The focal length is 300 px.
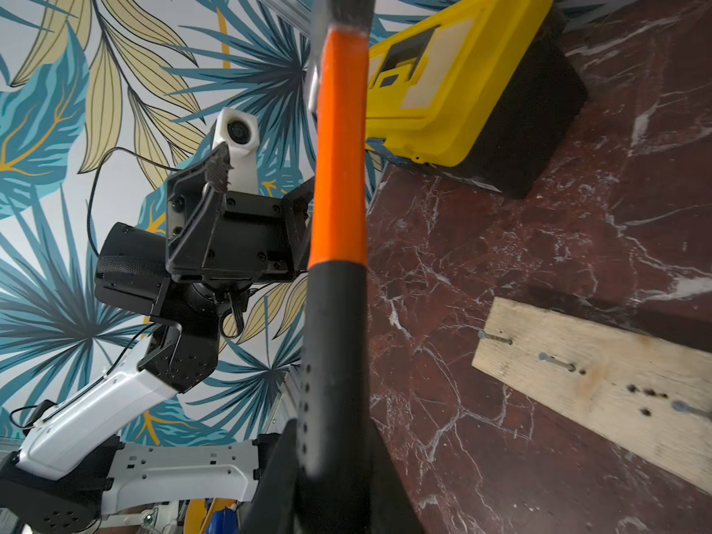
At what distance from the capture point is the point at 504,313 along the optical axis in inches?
13.62

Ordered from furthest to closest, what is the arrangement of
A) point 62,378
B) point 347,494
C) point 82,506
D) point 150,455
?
point 62,378
point 150,455
point 82,506
point 347,494

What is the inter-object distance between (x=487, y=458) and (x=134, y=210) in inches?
27.79

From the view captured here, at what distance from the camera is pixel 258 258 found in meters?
0.230

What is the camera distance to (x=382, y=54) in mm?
498

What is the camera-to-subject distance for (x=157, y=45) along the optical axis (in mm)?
540

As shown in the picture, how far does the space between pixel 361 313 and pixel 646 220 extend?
36.0 cm

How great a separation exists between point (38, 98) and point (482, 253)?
776 millimetres

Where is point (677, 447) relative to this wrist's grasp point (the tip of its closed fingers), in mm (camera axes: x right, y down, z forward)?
(222, 63, 128)

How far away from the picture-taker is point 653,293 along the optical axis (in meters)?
0.288

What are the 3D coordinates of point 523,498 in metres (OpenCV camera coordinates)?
(0.162, 0.211, 0.314)

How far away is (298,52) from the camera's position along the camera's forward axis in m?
0.668

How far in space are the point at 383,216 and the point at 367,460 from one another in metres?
0.626

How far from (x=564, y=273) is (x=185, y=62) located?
722mm

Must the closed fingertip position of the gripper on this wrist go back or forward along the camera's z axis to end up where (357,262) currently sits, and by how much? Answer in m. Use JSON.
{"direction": "back", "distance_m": 0.019}

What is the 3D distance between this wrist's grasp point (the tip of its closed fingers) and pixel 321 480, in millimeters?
31

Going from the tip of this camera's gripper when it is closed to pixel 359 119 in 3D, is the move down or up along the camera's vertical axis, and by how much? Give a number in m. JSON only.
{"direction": "up", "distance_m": 0.090}

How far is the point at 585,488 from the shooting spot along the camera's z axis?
0.282 meters

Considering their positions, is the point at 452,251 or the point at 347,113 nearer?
the point at 347,113

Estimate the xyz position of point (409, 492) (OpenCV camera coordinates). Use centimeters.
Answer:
(6.9, 28.0, 41.2)

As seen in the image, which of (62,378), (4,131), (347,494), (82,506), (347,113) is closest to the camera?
(347,494)

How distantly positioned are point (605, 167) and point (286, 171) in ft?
1.888

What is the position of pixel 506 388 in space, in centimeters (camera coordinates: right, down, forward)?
(16.8, 12.8, 35.9)

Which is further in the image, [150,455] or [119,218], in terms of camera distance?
[119,218]

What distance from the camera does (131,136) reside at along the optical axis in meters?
0.546

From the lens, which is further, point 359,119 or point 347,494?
point 359,119

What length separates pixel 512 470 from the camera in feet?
1.078
